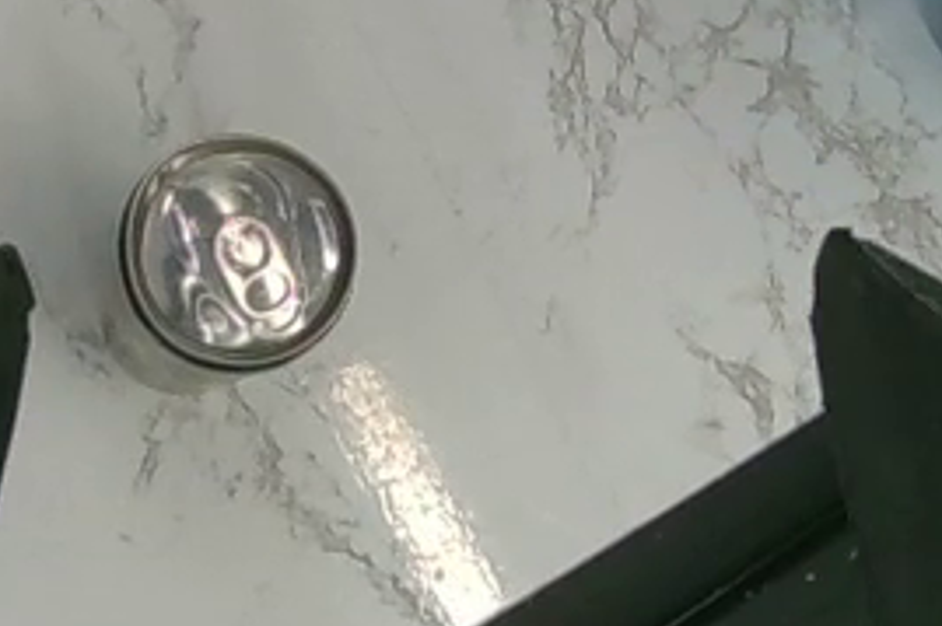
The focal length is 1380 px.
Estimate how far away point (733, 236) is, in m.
0.519
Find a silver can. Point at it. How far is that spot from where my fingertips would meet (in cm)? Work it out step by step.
Where the fingertips would meet: pixel (414, 282), depth ≈ 14.9 cm
Silver can: pixel (236, 229), depth ≈ 31.8 cm
Forward = object depth − fingertip depth = 31.8 − 14.9 = 16.9 cm
Right of the fingertips ≈ -4.3 cm
Down from the fingertips ≈ 0.9 cm
Distance = √(forward² + right² + down²) = √(16.9² + (-4.3)² + 0.9²) = 17.5 cm
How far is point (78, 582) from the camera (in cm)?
42.4
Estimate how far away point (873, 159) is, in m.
0.546
